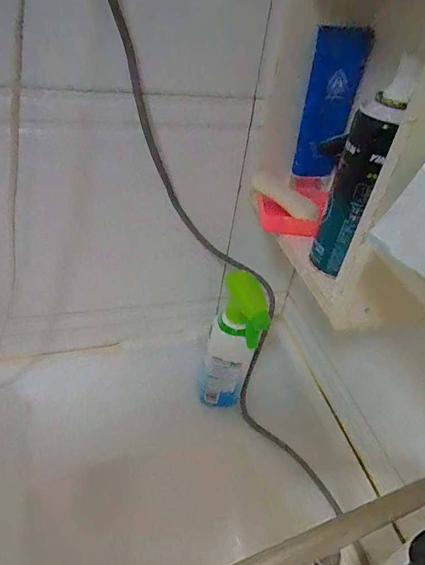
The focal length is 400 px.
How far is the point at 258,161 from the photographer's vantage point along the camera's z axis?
50.1 cm

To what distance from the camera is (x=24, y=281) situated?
53.7cm

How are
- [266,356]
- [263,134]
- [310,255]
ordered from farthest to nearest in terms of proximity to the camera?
[266,356], [263,134], [310,255]

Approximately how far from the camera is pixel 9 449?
54.8 cm

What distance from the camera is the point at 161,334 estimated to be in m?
0.65

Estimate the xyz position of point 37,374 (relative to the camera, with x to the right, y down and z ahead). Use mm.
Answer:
(-255, 134, 590)

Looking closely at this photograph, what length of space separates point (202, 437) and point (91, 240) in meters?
0.33

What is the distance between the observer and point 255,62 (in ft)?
1.42

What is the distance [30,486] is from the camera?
0.54 metres

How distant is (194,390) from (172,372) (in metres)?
0.04

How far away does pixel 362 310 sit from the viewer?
350 mm

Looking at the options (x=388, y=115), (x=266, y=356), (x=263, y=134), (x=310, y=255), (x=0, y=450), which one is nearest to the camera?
(x=388, y=115)

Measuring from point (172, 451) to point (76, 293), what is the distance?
0.879 feet

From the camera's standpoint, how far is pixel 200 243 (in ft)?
1.91

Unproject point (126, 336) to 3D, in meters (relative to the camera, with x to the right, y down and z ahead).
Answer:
(-0.136, 0.085, 0.635)

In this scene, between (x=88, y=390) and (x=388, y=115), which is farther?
(x=88, y=390)

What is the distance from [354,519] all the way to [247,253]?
39.7 cm

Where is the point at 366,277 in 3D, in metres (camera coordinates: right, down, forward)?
(0.124, -0.004, 0.323)

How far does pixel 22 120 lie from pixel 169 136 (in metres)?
0.16

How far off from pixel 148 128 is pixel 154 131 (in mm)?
11

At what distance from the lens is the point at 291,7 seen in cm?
40.2

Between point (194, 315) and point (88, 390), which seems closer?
point (88, 390)
